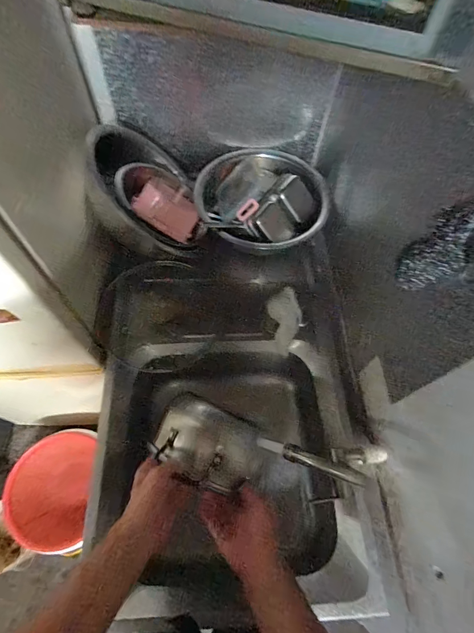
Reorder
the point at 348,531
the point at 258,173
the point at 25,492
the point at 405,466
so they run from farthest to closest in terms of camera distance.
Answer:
1. the point at 25,492
2. the point at 258,173
3. the point at 348,531
4. the point at 405,466

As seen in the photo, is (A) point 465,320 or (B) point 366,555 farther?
(B) point 366,555

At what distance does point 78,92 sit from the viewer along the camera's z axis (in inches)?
28.18

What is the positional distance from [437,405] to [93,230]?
71.5 cm

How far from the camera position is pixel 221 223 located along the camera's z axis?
2.686 feet

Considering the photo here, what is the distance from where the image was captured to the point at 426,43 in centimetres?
30.0

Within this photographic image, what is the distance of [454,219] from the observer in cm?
39.1

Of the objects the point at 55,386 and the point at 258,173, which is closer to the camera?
the point at 258,173

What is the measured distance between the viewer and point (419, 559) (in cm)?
50.3

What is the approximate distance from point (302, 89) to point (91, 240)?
2.063 feet

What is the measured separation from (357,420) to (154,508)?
1.405ft

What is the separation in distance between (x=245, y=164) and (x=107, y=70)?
37.1cm

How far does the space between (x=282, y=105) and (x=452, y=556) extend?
0.963 metres

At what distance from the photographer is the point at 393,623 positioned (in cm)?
57.0

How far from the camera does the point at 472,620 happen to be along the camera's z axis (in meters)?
0.403

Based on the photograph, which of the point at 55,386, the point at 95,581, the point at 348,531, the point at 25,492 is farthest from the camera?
the point at 55,386

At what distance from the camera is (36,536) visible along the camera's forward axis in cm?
103.7

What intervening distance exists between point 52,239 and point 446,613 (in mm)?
877

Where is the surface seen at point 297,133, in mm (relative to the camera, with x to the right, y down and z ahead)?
(163, -493, 902)

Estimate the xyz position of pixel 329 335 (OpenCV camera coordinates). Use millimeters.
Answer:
(212, 42, 768)

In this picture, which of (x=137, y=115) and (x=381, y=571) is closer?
(x=381, y=571)

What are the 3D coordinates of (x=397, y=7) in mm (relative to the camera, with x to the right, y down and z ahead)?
(148, -284, 308)

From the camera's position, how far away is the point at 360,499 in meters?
0.621
